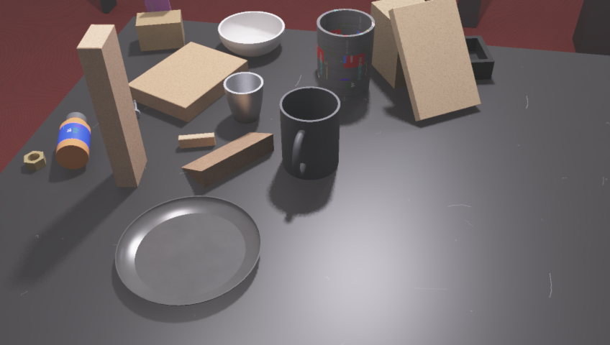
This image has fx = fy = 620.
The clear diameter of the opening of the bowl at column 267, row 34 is 4 inches.
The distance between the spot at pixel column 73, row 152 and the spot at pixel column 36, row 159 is 3 inches.
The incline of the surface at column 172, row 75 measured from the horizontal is 0 deg.
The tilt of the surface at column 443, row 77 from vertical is 40 deg.
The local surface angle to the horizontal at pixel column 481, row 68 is 90 deg.
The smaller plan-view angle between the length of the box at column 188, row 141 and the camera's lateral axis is 7 deg.
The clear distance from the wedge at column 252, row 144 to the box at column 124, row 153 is 2 inches.
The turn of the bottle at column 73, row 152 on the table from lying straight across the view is 78 deg.
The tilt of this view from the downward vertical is 49 deg.
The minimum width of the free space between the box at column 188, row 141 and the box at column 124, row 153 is 2 inches.
